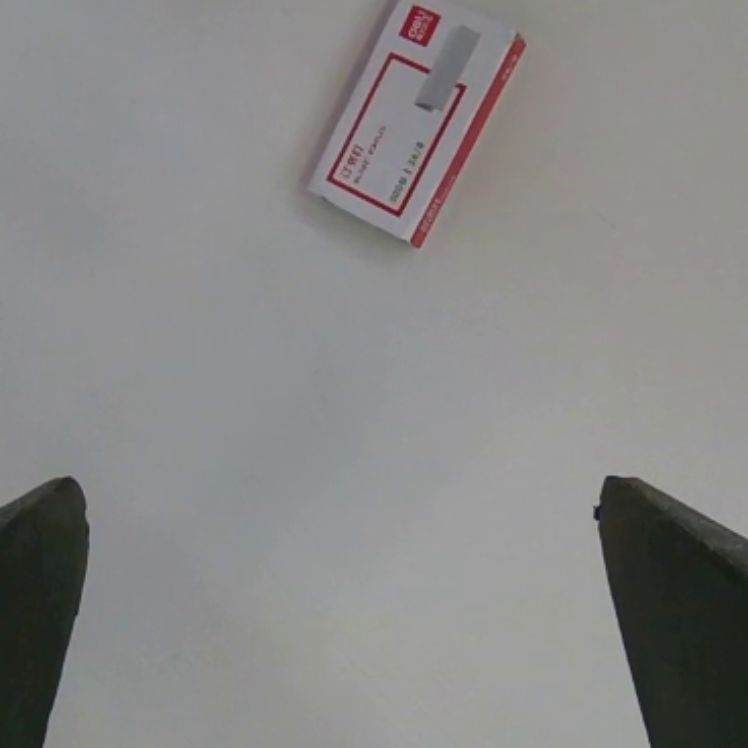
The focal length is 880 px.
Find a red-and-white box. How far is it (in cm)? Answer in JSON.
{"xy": [446, 53], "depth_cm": 26.0}
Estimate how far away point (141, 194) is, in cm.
30.0
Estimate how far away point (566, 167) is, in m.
0.260
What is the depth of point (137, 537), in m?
0.307
